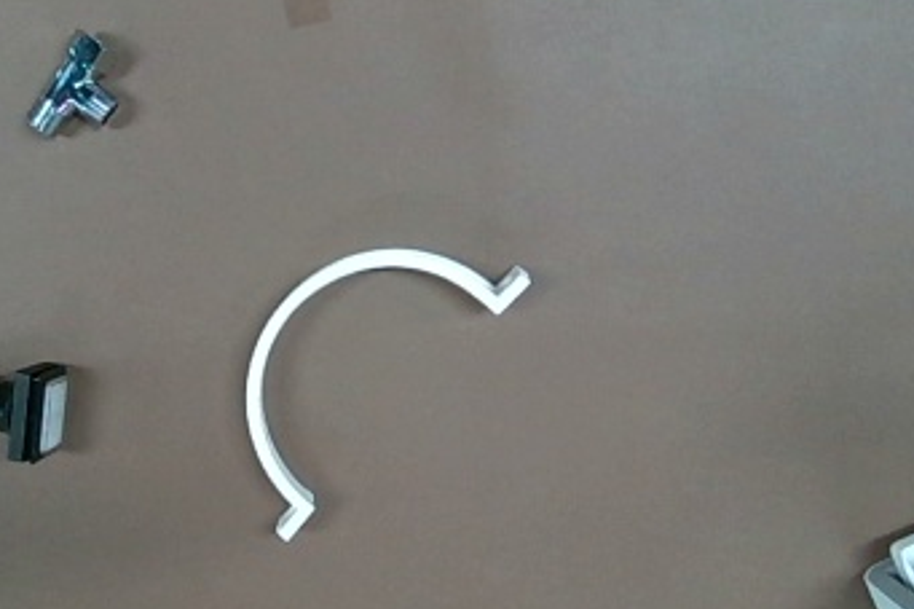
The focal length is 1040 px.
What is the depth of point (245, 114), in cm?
56.7
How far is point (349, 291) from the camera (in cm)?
57.8
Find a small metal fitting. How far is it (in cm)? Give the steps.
Location: (73, 95)
Edge pixels: (54, 78), (112, 112)
Size in pixels = sqrt((112 - 54)^2 + (112 - 78)^2) = 67 px
Actual size: about 3.5 cm
Depth = focal length * actual size / size in pixels = 1040 * 3.5 / 67 = 54.3 cm
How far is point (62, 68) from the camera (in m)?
0.547
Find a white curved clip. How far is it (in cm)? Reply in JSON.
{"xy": [497, 296], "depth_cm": 56.5}
